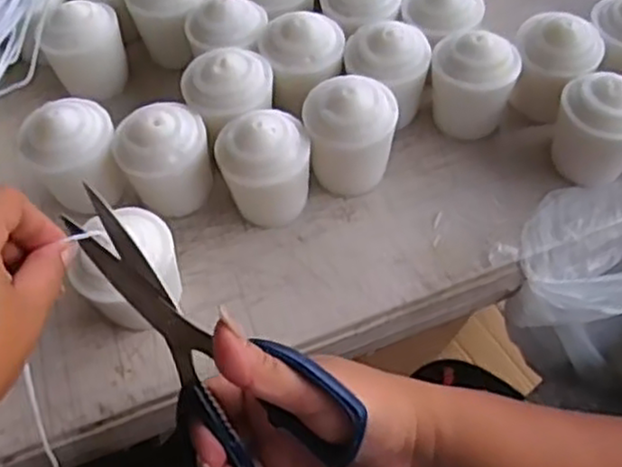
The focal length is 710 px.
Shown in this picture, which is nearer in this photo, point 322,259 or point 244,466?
point 244,466

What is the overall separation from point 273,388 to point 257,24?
0.27 meters

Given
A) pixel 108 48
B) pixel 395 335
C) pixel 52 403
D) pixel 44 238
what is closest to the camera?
pixel 44 238

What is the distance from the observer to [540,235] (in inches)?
17.80

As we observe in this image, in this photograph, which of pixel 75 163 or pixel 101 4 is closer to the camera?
pixel 75 163

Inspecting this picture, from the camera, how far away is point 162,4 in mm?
496

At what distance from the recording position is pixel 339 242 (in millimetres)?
457

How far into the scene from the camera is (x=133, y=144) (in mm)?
428

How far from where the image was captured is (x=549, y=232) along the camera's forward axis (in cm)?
45.3

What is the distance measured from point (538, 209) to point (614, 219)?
0.161 feet

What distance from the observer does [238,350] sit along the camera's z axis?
0.31m

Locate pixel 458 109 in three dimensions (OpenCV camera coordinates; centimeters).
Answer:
(9.7, -8.2, 46.2)

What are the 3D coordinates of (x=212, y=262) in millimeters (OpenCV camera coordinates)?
(-62, 18, 456)

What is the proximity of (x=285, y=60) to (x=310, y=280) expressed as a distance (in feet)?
0.48

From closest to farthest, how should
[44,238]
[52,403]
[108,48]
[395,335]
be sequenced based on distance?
1. [44,238]
2. [52,403]
3. [395,335]
4. [108,48]

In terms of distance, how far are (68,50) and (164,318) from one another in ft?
0.78

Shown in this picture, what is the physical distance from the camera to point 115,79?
52.0cm

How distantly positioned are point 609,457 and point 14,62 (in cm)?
43.1

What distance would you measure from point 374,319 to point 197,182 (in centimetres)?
13.9

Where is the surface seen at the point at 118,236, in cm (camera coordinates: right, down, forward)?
(-9.5, 0.1, 35.5)

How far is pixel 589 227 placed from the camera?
17.96 inches

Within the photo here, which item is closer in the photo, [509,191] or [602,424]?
[602,424]

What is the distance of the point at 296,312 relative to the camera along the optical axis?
1.420 ft
